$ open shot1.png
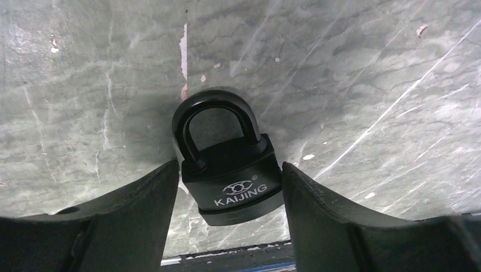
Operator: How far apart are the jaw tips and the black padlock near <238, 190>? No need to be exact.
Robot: 0.02 m
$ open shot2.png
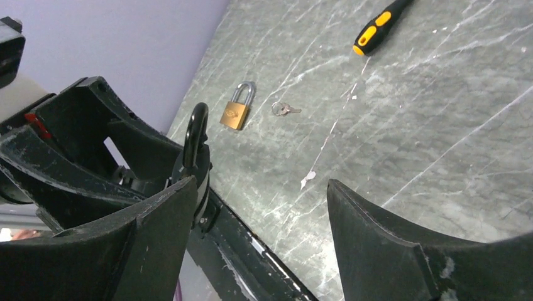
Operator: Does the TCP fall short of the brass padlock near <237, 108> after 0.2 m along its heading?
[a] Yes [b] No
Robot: [a]
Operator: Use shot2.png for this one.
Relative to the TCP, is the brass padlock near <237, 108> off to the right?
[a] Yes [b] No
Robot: [b]
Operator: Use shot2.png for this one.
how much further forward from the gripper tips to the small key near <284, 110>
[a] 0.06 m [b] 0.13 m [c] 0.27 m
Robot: [c]
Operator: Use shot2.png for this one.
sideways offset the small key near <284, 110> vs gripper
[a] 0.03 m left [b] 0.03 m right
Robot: [b]
